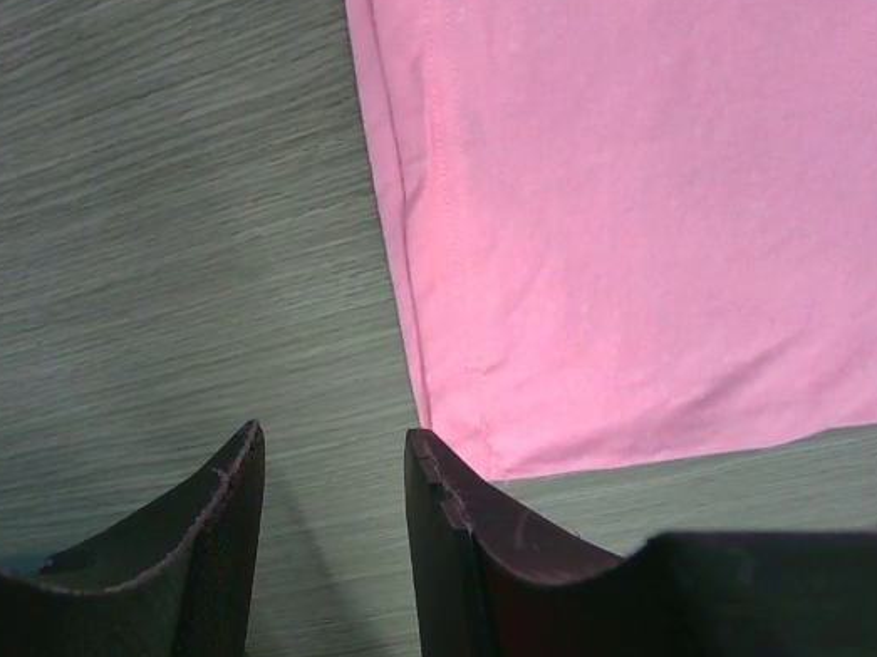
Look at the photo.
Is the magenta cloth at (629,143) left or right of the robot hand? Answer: Right
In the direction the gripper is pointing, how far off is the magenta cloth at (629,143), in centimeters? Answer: 10.2 cm
